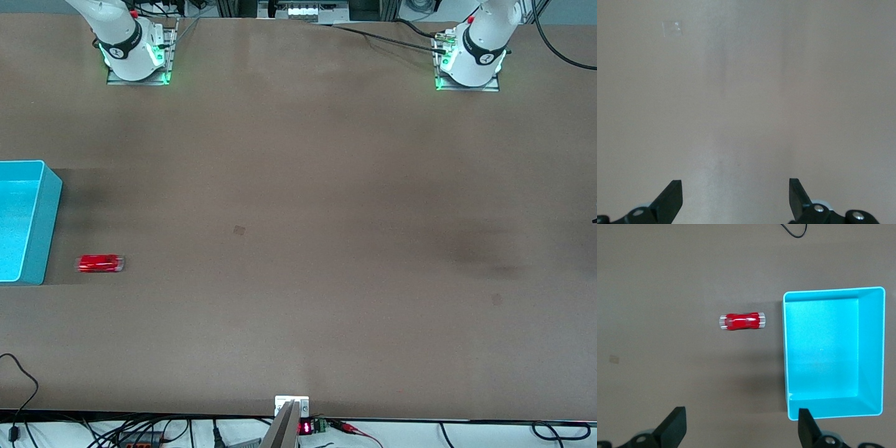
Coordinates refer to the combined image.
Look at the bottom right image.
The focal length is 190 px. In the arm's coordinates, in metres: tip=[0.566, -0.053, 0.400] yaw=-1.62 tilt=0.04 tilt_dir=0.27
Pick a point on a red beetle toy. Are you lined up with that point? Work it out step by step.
Red beetle toy: pixel (742, 321)
Where the gripper would land: (753, 352)
Error right in the image ≈ -0.026 m
Error up in the image ≈ 0.090 m
Image right, in the arm's axes = (cos(yaw), sin(yaw)) = (cos(-1.62), sin(-1.62)) = (-0.049, -0.999)
Image up, in the arm's axes = (-sin(yaw), cos(yaw)) = (0.999, -0.049)
Move = error right × image right + error up × image up = -0.026 × (-0.049, -0.999) + 0.090 × (0.999, -0.049) = (0.091, 0.022) m
Target = tip + move = (0.566, -0.053) + (0.091, 0.022) = (0.657, -0.031) m
Length of the move = √(0.091² + 0.022²) = 0.094 m
Lined up (within 0.02 m)? 0.094 ≥ 0.02, so no
